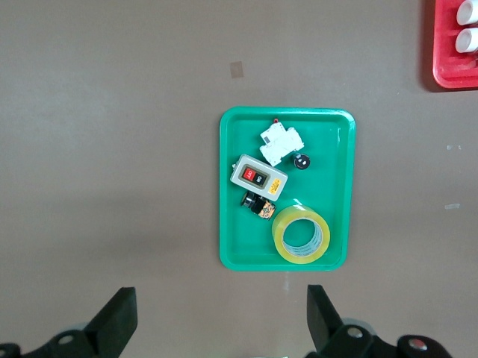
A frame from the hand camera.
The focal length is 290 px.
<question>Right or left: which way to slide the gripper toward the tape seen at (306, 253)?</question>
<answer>Right, judging by the image.</answer>
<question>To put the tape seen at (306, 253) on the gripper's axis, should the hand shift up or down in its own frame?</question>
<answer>Move the gripper down.</answer>
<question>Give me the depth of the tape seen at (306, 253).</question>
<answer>Approximately 23.0in.</answer>
